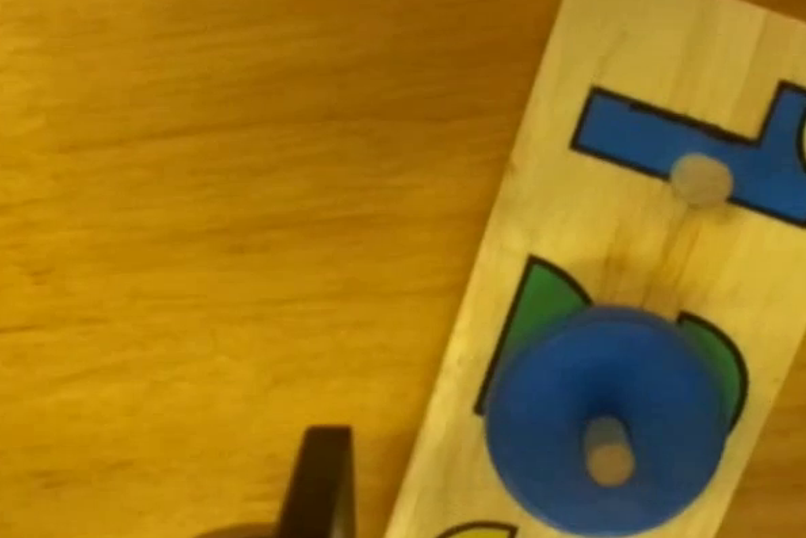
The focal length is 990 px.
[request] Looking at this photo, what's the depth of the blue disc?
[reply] 6.4 inches.
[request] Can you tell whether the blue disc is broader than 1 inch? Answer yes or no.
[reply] Yes.
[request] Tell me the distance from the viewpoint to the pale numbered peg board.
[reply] 6.3 inches.
